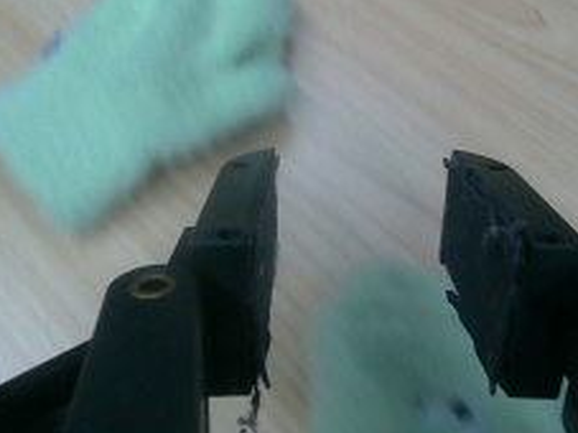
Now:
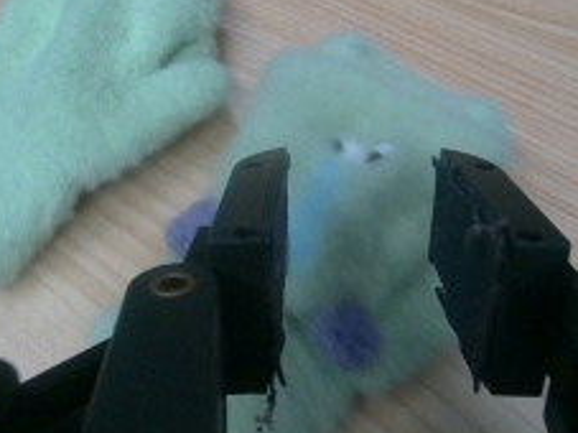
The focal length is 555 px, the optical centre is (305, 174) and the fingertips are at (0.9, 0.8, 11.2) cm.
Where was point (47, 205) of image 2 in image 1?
[128, 173]
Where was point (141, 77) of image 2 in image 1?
[218, 73]
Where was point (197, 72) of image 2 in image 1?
[266, 74]
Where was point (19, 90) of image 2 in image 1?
[114, 69]
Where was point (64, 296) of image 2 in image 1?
[130, 251]
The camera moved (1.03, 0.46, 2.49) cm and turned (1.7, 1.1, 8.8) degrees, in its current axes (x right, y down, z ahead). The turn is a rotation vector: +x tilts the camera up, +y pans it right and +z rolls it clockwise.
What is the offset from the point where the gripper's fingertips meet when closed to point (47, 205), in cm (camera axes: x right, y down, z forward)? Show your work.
In image 1: (128, 173)
Lens distortion: small
With the camera's turn undone = (128, 173) rotated by (-1.7, -1.1, -8.8) degrees = (119, 218)
Disparity in x = 119 - 47 = 72 px
Pixels from centre = 119 - 305 = -186 px
Depth = (focal length * move right - pixels from centre * move ahead) / disparity = (555 * 1.03 - (-186) * 2.49) / 72 = (571.65 - (-463.14)) / 72 = 1034.79 / 72 = 14.4 cm
Right of the camera = (x - centre x) * depth / focal length = (47 - 305) * 14.4 / 555 = -6.7 cm
Down from the camera = (y - centre y) * depth / focal length = (205 - 174) * 14.4 / 555 = 0.8 cm
From the fingertips = (right, down, depth) - fingertips = (-6.7, 0.8, 14.4) - (0.9, 0.8, 11.2) = (-7.6, 0.0, 3.2) cm
Between the fingers? no
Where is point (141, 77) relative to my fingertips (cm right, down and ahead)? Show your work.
In image 1: (218, 73)
Lens distortion: small
With the camera's turn undone = (218, 73) rotated by (-1.7, -1.1, -8.8) degrees = (194, 105)
Disparity in x = 194 - 141 = 53 px
Pixels from centre = 194 - 305 = -111 px
Depth = (focal length * move right - pixels from centre * move ahead) / disparity = (555 * 1.03 - (-111) * 2.49) / 53 = (571.65 - (-276.39)) / 53 = 848.04 / 53 = 16.0 cm
Right of the camera = (x - centre x) * depth / focal length = (141 - 305) * 16.0 / 555 = -4.7 cm
Down from the camera = (y - centre y) * depth / focal length = (77 - 174) * 16.0 / 555 = -2.8 cm
From the fingertips = (right, down, depth) - fingertips = (-4.7, -2.8, 16.0) - (0.9, 0.8, 11.2) = (-5.6, -3.6, 4.8) cm
Between the fingers? no
